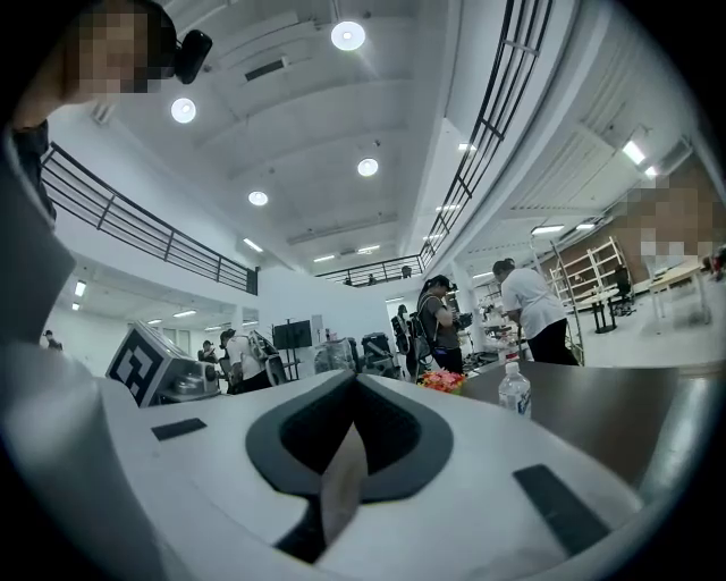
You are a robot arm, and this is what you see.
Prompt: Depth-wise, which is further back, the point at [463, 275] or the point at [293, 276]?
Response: the point at [293, 276]

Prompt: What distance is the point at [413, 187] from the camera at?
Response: ~14.3 ft

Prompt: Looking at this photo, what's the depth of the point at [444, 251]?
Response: ~12.5 ft

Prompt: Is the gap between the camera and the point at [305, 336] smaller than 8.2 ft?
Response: no

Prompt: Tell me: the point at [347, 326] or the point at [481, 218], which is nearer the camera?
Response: the point at [481, 218]

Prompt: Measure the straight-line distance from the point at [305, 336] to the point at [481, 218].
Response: ~14.0 ft

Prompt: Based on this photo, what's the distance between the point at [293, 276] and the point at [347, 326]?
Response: ~7.2 ft

